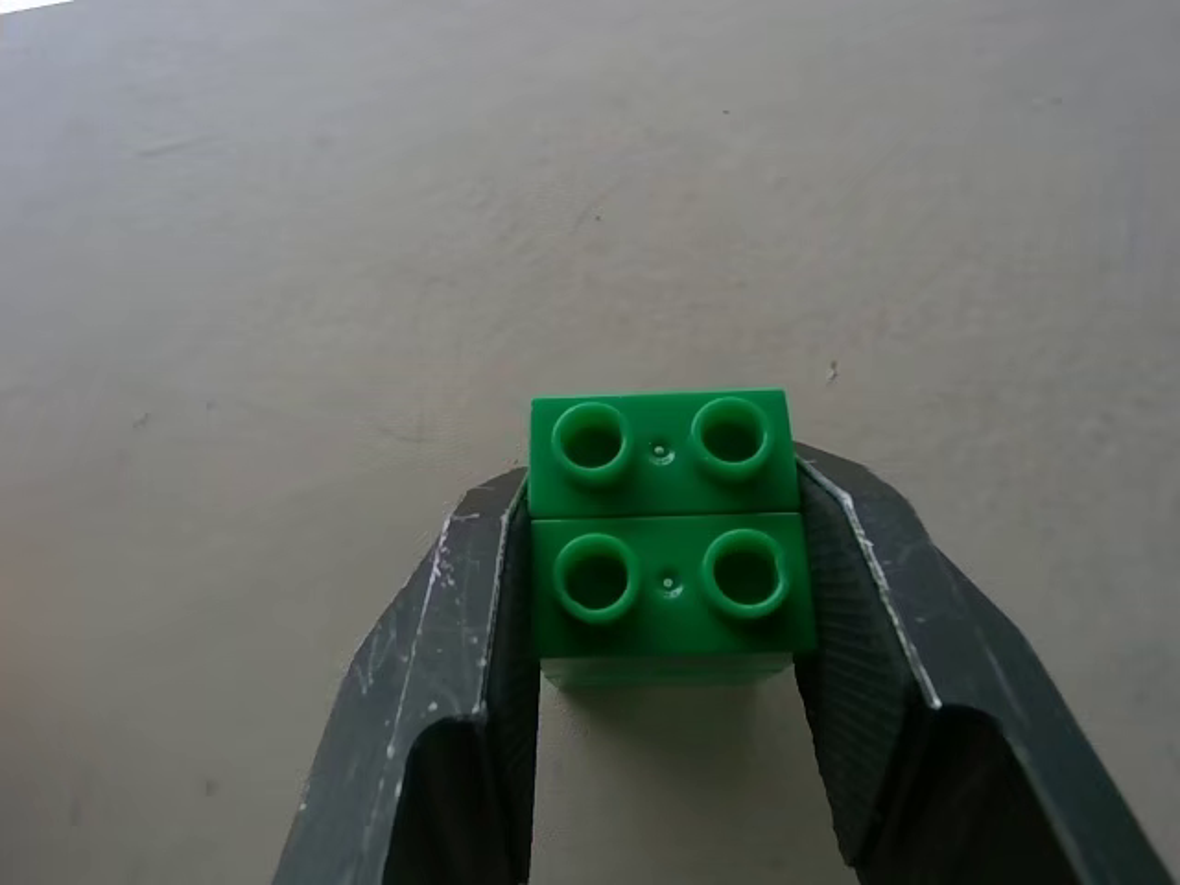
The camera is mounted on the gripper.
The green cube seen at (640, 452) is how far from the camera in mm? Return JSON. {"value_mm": 88}
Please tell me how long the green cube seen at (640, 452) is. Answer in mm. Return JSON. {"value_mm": 32}
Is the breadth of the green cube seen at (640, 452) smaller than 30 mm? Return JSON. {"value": true}
